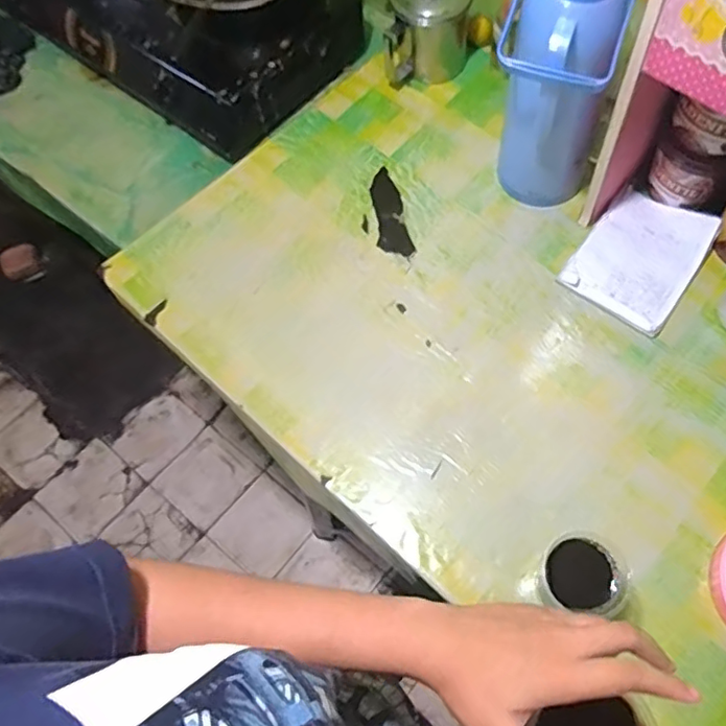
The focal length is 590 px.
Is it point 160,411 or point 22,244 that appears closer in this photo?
point 160,411

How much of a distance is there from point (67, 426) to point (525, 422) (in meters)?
1.400

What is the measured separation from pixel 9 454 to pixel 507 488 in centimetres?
150.7

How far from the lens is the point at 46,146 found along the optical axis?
1.219m

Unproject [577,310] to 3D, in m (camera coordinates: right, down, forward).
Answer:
(0.316, -0.076, 0.825)

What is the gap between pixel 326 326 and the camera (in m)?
0.856

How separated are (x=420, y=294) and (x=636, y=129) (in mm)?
394

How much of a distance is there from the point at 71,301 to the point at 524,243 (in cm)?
144.4

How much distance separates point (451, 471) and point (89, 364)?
134.2 centimetres

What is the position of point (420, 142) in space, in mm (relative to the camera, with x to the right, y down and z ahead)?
(104, -371, 999)

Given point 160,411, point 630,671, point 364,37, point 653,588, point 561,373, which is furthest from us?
point 160,411

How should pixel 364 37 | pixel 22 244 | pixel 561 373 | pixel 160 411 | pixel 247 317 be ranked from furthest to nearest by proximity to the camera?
pixel 22 244 > pixel 160 411 > pixel 364 37 > pixel 247 317 > pixel 561 373

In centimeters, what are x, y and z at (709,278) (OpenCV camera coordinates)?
(51.5, -12.6, 81.0)

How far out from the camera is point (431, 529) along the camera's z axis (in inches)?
28.42

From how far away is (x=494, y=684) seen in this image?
33.0 centimetres

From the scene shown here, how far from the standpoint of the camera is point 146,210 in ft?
3.714

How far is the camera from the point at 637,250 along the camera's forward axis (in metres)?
0.845

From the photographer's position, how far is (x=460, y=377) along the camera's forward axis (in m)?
0.804

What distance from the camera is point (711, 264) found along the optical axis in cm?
81.8

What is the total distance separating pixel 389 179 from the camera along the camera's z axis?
97.3cm

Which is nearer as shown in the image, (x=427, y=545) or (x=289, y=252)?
(x=427, y=545)

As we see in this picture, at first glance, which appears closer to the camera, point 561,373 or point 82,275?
point 561,373

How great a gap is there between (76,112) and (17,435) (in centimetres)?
94.3
